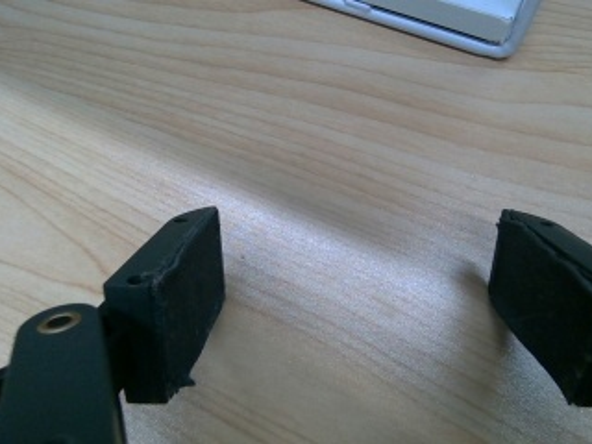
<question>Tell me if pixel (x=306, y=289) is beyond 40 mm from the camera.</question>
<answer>yes</answer>
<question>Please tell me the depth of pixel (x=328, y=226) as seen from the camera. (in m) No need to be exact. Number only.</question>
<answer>0.11</answer>
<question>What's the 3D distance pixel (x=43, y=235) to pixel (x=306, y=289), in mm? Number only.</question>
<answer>76</answer>
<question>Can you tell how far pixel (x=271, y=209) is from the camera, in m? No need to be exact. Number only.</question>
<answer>0.12</answer>
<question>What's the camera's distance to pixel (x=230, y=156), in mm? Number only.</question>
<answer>127</answer>
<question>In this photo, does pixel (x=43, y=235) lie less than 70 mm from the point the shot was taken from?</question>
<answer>no</answer>
